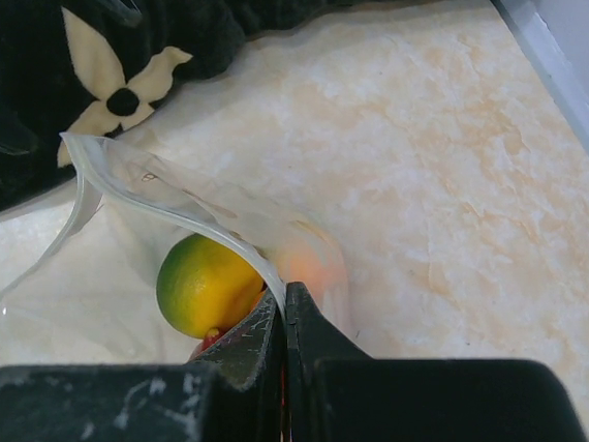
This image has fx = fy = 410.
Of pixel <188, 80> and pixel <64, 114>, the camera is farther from pixel <188, 80>.
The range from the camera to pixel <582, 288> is 418 millimetres.
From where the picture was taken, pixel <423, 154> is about 444 millimetres away.
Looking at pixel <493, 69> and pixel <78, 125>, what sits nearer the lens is pixel <78, 125>.
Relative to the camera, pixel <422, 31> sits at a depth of 491 millimetres.
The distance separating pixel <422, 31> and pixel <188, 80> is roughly 286 millimetres.
